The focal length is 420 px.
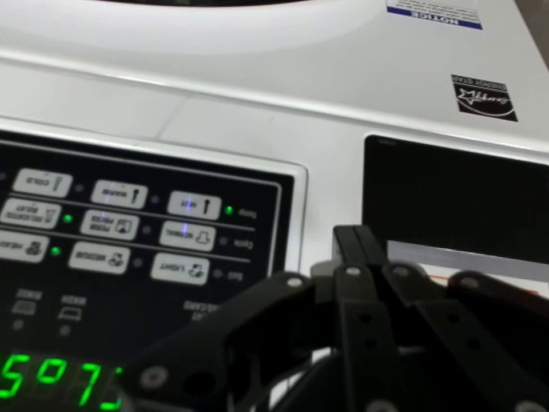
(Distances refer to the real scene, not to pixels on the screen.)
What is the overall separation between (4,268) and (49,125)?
0.247ft

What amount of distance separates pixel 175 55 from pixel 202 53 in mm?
16

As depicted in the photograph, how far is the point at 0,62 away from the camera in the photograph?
0.225 metres

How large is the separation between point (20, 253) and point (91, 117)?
76 millimetres

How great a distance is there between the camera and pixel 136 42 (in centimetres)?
25.3

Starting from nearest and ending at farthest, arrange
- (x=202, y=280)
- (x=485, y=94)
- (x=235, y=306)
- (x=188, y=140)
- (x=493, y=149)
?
(x=235, y=306) < (x=202, y=280) < (x=188, y=140) < (x=493, y=149) < (x=485, y=94)

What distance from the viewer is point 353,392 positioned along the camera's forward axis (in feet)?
0.239

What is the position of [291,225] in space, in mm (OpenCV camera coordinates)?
(8, 9, 195)

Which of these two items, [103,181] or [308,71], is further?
[308,71]

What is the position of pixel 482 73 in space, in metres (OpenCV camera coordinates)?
(0.140, -0.089, 0.284)

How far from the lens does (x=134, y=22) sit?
264 millimetres

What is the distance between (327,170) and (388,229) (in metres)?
0.042

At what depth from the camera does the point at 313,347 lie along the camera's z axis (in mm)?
125

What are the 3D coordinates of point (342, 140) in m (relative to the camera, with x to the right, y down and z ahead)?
(0.037, -0.036, 0.228)

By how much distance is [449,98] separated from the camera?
10.30 inches

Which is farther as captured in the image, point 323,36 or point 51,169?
point 323,36

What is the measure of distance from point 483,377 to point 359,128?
17.5 cm

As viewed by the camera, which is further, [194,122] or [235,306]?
[194,122]

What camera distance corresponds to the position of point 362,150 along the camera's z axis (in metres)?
0.226

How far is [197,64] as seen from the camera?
24.8 centimetres

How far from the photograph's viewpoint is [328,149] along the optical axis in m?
0.223

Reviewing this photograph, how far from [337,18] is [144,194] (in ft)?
0.648

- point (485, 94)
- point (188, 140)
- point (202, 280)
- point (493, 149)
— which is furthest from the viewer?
point (485, 94)
